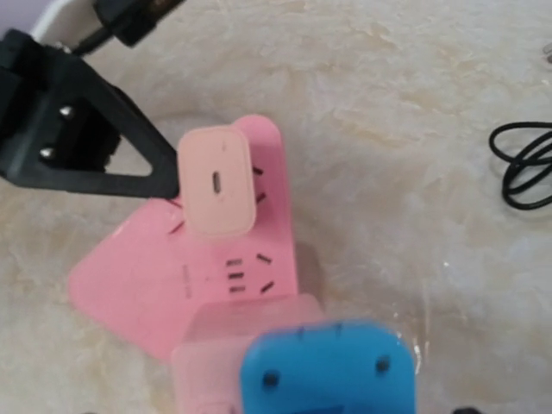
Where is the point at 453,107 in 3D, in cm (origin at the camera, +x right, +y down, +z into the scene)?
(14.5, -8.0, 33.2)

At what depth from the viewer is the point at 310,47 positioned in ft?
1.365

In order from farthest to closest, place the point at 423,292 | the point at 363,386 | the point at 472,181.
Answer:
the point at 472,181, the point at 423,292, the point at 363,386

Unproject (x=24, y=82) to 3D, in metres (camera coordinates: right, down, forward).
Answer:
(-0.113, -0.057, 0.182)

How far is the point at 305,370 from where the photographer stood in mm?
129

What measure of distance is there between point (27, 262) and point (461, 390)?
1.158ft

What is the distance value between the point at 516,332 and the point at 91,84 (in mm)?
263

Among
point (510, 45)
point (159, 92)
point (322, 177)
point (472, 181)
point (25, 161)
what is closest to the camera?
point (25, 161)

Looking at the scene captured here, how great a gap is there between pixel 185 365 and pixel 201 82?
0.341 m

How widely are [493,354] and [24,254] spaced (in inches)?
14.87

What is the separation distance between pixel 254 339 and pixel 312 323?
0.024m

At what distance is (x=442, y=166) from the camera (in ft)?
1.003

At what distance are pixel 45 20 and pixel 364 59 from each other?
0.277 m

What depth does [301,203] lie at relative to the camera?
1.047ft

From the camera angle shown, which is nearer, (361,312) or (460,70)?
(361,312)

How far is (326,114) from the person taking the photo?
36.1 cm

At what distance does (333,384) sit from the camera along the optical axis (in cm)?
12.8

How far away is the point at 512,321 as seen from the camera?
9.29 inches

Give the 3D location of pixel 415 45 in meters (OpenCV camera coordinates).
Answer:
(0.133, -0.150, 0.382)

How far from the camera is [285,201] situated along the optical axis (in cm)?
20.5

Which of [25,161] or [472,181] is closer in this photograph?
[25,161]

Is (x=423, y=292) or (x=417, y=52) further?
(x=417, y=52)

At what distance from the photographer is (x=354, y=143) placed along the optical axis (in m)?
0.337
